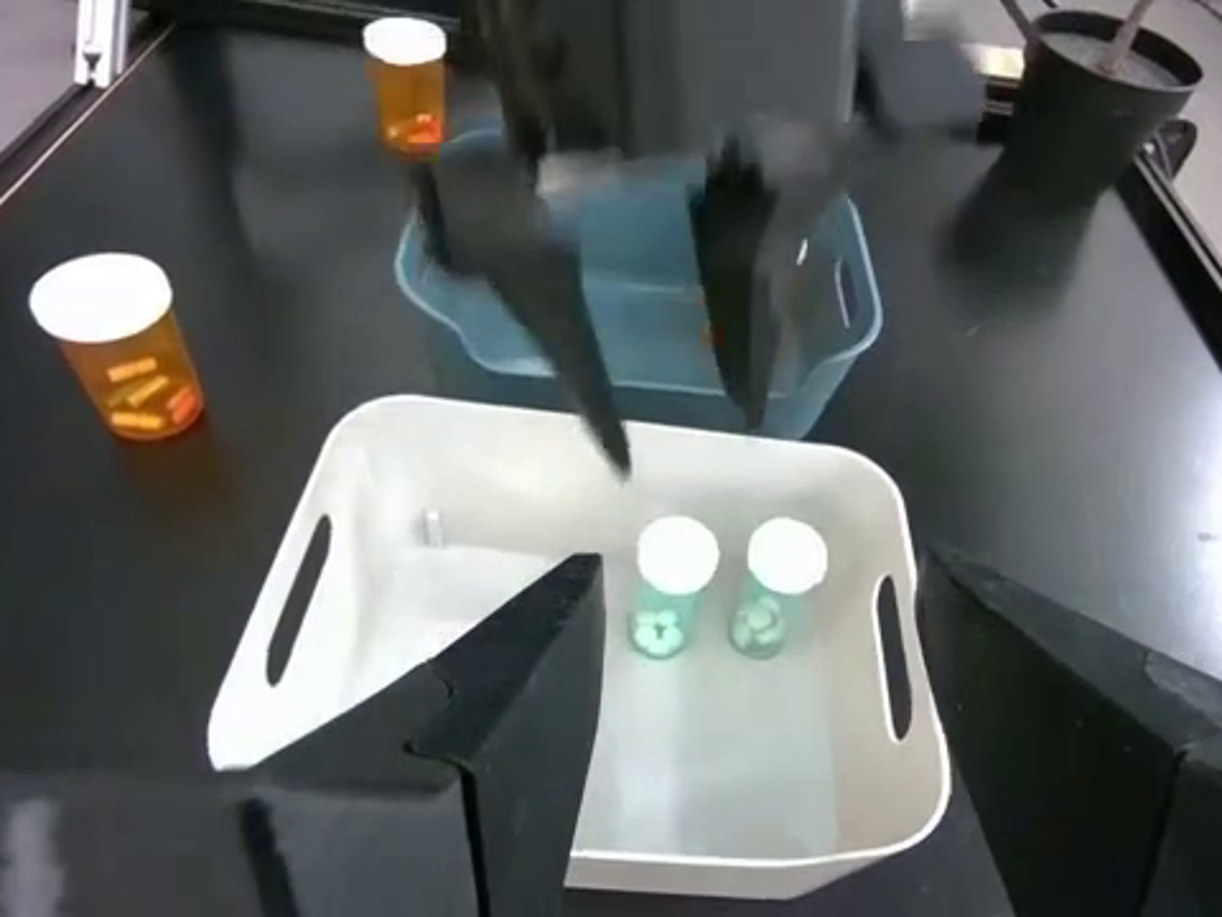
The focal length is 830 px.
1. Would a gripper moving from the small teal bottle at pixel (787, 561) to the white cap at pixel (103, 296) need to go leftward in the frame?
yes
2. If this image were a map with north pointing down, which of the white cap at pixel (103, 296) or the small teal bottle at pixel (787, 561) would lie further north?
the small teal bottle
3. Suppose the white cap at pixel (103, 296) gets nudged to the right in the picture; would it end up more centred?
yes
